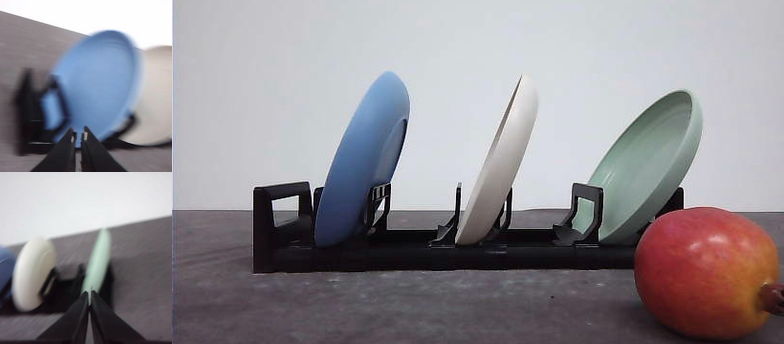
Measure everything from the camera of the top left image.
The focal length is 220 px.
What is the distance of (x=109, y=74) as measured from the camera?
389 millimetres

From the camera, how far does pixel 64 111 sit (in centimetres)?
36.3

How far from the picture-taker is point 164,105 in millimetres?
434

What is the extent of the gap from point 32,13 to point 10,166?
20.42 inches

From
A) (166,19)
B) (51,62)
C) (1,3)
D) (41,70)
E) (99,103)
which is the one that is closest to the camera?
(99,103)

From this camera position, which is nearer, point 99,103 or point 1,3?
point 99,103

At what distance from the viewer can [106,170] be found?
83mm

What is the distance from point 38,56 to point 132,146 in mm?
309

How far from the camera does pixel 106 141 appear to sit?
1.279ft

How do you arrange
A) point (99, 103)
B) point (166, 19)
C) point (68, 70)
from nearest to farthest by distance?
point (99, 103) → point (68, 70) → point (166, 19)

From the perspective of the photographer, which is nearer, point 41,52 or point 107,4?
point 41,52

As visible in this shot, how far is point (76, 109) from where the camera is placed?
388mm

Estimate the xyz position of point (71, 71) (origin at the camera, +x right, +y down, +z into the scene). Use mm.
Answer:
(-28, -28, 425)

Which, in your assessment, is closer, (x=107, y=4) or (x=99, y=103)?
(x=99, y=103)

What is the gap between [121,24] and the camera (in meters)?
0.80

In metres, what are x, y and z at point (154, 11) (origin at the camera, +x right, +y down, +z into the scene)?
(0.246, -0.268, 0.800)

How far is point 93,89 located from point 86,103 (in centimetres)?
2.9

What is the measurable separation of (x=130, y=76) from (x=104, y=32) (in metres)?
0.10

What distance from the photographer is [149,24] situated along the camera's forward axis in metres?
0.83

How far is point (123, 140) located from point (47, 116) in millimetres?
158

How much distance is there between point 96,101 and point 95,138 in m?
0.28

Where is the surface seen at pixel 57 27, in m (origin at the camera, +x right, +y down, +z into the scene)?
(-0.095, -0.197, 0.737)

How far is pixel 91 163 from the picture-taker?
8.8 cm
